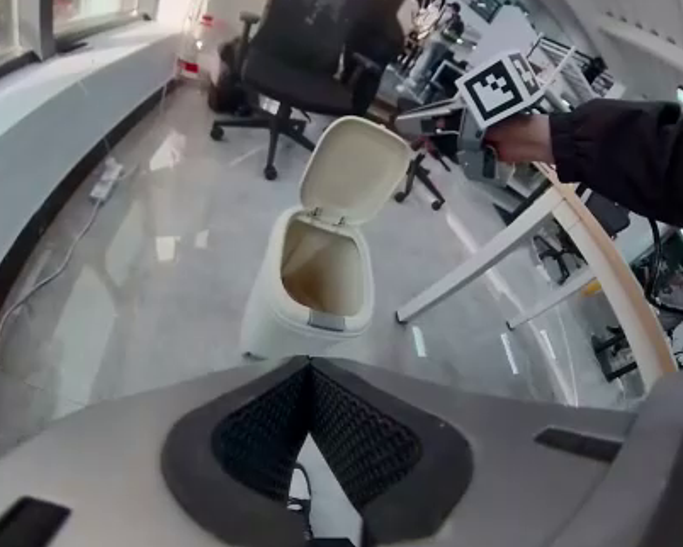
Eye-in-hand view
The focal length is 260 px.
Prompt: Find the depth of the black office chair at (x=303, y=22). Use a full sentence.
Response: The distance between the lens and the black office chair at (x=303, y=22) is 86.5 centimetres.

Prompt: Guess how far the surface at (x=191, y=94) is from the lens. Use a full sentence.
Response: The depth of the surface at (x=191, y=94) is 115.3 centimetres.

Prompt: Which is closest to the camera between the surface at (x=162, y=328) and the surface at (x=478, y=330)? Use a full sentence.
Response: Between the surface at (x=162, y=328) and the surface at (x=478, y=330), the one closer to the camera is the surface at (x=162, y=328).

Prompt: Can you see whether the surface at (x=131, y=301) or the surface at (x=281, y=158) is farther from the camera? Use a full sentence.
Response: Given the surface at (x=131, y=301) and the surface at (x=281, y=158), the farther one from the lens is the surface at (x=281, y=158).

